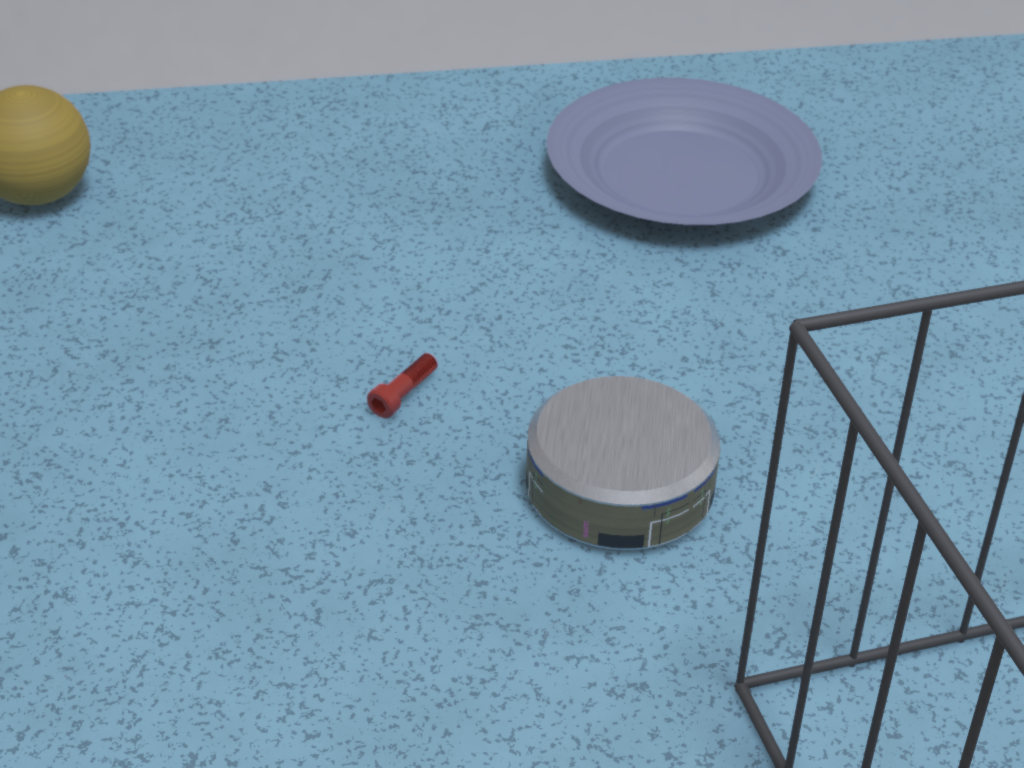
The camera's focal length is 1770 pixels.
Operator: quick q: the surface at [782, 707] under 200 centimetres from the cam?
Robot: Yes.
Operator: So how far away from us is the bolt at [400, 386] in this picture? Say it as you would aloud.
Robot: Eighty-three centimetres.
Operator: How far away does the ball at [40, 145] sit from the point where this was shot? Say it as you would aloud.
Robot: Ninety-two centimetres.
